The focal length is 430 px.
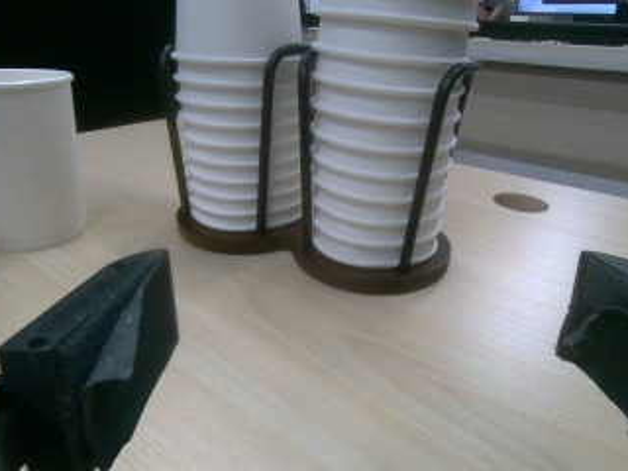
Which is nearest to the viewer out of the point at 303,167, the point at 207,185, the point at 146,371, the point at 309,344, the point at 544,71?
the point at 146,371

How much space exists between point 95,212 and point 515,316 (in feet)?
1.042

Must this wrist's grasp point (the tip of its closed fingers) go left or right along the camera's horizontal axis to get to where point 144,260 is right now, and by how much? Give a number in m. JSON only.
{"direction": "left", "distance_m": 0.046}

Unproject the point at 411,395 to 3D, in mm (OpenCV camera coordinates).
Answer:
(42, 69, 181)

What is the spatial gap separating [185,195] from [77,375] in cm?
26.1

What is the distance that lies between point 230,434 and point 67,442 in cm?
11.7

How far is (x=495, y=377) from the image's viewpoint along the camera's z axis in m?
0.190

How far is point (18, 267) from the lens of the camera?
10.79 inches

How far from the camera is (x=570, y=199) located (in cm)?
39.2

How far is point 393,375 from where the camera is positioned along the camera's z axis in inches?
7.53

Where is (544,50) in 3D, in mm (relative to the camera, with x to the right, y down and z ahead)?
(763, -614, 1376)

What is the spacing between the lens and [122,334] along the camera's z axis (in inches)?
2.76

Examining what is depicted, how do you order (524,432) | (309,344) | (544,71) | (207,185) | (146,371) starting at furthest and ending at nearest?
(544,71), (207,185), (309,344), (524,432), (146,371)

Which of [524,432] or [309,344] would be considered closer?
[524,432]

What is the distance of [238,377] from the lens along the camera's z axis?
191mm

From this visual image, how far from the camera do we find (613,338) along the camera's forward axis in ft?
0.252

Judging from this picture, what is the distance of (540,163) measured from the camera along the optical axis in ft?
5.166

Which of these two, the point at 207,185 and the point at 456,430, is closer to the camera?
the point at 456,430

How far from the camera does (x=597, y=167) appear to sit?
1.470 metres

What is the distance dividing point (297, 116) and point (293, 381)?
0.536 feet

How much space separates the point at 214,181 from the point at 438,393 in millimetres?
183

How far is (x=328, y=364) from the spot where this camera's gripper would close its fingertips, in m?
0.101

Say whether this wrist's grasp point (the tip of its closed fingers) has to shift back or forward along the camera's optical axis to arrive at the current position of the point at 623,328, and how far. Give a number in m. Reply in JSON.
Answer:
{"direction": "back", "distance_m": 0.038}

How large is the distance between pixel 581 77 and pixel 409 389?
1604mm

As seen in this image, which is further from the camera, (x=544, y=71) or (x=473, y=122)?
(x=473, y=122)

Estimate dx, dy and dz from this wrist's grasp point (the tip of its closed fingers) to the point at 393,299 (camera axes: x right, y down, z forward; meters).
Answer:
(0.033, 0.030, 0.133)

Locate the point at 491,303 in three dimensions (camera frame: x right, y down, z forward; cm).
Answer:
(10.2, 3.9, 24.2)
